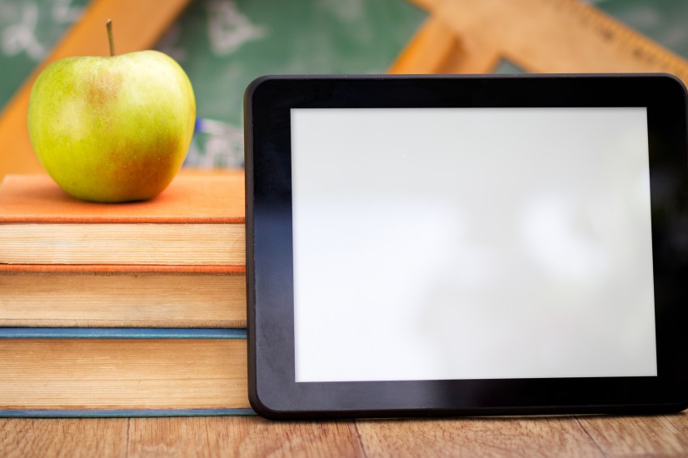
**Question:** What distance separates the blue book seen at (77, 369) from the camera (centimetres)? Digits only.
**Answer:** 53.7

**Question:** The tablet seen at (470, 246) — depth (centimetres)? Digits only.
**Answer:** 53.4

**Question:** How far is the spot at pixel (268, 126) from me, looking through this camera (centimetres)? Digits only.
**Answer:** 53.0

